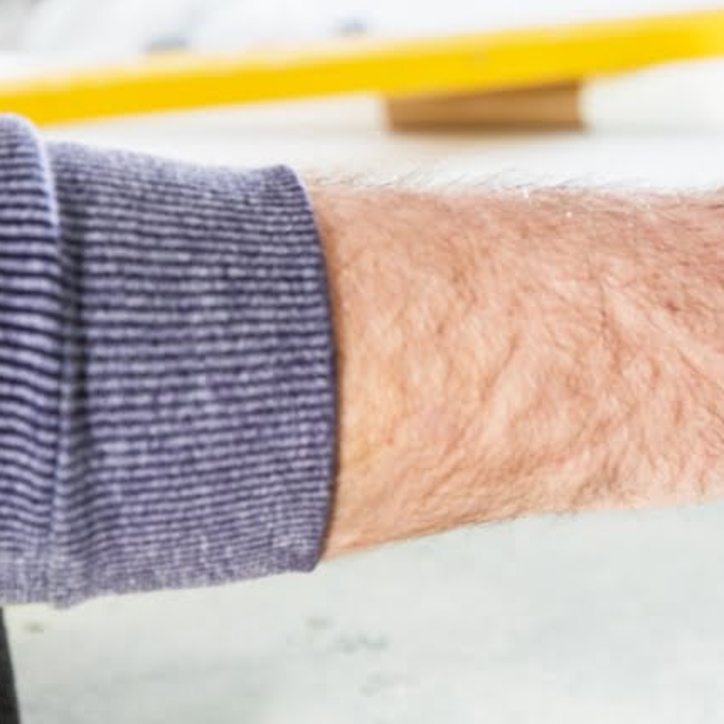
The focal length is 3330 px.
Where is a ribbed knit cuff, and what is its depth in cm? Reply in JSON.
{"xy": [191, 376], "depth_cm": 94.2}
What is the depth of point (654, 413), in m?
1.03
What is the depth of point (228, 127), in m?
1.52
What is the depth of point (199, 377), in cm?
94.4
